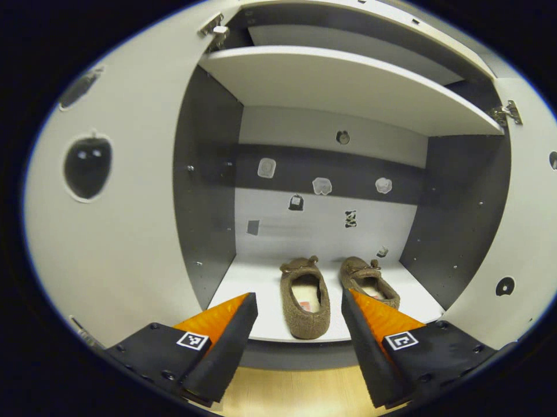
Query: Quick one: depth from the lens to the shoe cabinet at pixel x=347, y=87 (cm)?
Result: I'd estimate 24.5 centimetres.
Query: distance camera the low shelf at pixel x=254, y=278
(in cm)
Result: 42.8 centimetres, roughly.
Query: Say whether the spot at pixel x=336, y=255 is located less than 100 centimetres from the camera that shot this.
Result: Yes
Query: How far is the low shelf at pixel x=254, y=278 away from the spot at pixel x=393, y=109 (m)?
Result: I'd say 0.552 metres.
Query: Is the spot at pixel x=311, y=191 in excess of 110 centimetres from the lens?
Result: No
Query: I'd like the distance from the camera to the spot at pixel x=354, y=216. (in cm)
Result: Approximately 46.9 centimetres.
